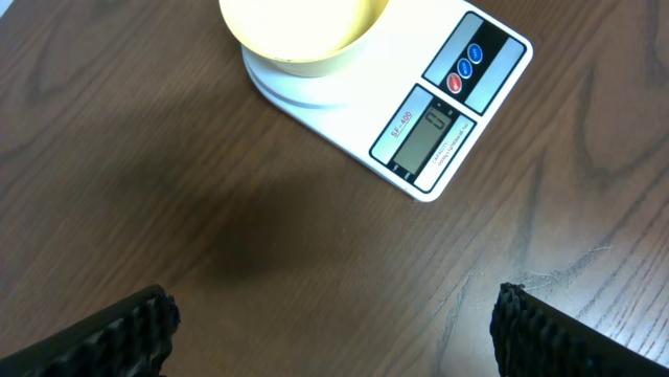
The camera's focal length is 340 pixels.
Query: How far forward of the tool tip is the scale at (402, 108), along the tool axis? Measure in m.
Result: 0.189
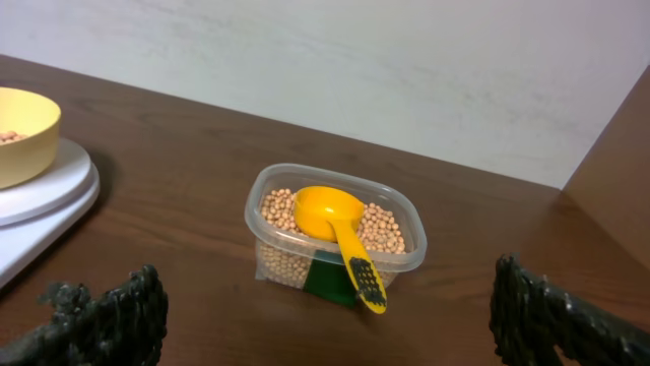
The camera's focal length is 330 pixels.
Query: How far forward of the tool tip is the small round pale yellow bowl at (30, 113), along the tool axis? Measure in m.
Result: 0.227
